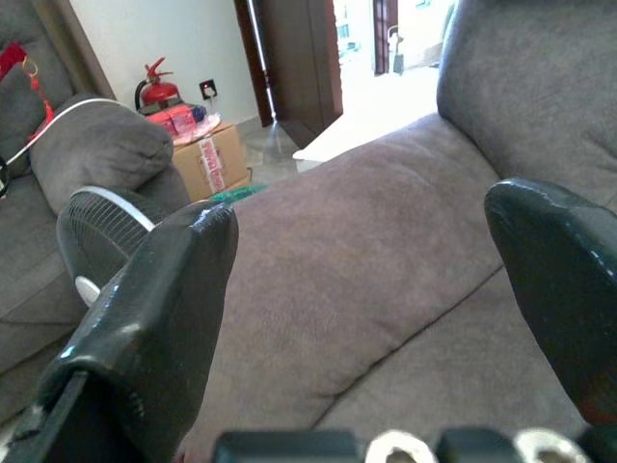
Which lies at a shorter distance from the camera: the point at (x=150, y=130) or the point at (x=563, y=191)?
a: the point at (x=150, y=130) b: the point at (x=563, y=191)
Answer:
b
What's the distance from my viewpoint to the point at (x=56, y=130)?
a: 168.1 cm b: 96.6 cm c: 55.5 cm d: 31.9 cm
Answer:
b
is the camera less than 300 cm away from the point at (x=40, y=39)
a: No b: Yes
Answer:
b
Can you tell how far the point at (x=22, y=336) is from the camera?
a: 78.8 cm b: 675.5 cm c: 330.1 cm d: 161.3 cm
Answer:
a
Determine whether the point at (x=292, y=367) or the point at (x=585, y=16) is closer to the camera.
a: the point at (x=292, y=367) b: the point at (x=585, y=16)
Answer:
a
